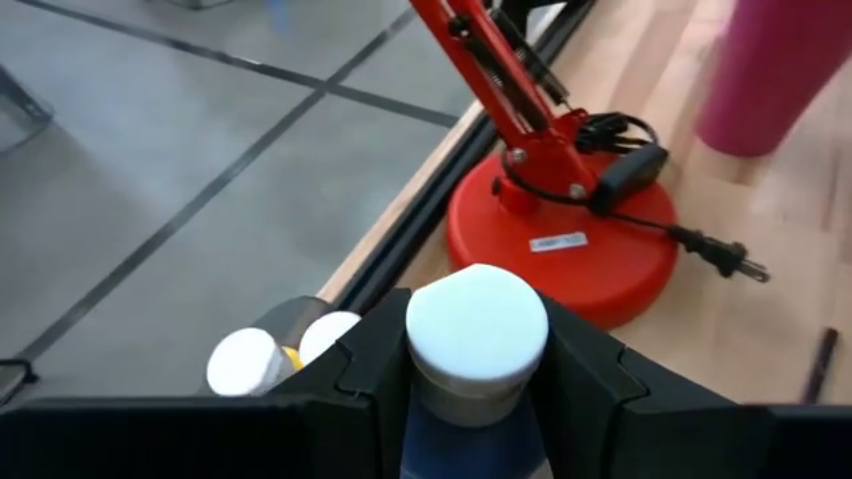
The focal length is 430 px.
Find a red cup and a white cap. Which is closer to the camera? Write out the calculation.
Red cup: pixel (786, 52), depth ≈ 25.3 cm
White cap: pixel (317, 337), depth ≈ 16.3 cm
Compare the depths: 16.3 < 25.3
Closer: white cap
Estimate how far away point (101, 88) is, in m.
2.262
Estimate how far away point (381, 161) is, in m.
1.625
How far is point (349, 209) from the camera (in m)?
1.498
